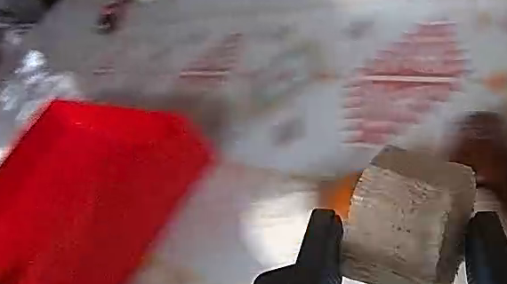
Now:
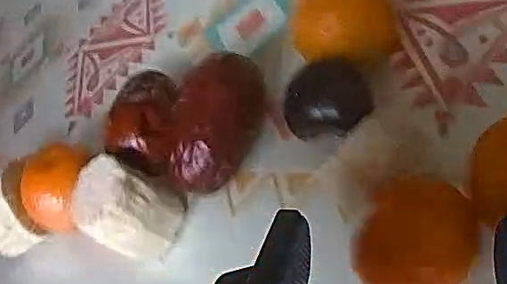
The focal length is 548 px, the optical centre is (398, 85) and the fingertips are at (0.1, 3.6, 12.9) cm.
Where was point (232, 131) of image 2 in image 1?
out of view
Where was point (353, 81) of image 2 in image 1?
out of view
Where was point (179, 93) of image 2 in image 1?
out of view
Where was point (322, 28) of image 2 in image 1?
out of view
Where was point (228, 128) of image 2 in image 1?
out of view
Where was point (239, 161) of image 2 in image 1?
out of view
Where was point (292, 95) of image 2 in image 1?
out of view
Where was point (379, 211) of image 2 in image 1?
out of view
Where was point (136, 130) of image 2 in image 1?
[489, 168]
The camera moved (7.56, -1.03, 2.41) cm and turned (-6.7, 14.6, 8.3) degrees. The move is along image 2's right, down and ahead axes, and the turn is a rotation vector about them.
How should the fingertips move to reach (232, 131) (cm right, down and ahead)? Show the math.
In image 1: out of view, so can't triangulate
Depth ≈ 16.7 cm
Right of the camera ≈ -5.2 cm
Down from the camera ≈ 1.5 cm
From the fingertips = (right, down, depth) - fingertips = (-5.2, 1.5, 16.7) - (0.1, 3.6, 12.9) = (-5.3, -2.1, 3.8) cm
Would the fingertips close on that exact spot? no
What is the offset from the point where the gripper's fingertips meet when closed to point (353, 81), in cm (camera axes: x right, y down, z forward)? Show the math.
In image 1: out of view, so can't triangulate
Depth ≈ 16.5 cm
Right of the camera = (x - centre x) × depth / focal length = (353 - 398) × 16.5 / 548 = -1.4 cm
Down from the camera = (y - centre y) × depth / focal length = (81 - 85) × 16.5 / 548 = -0.1 cm
From the fingertips = (right, down, depth) - fingertips = (-1.4, -0.1, 16.5) - (0.1, 3.6, 12.9) = (-1.5, -3.7, 3.6) cm
Would the fingertips close on that exact spot? no
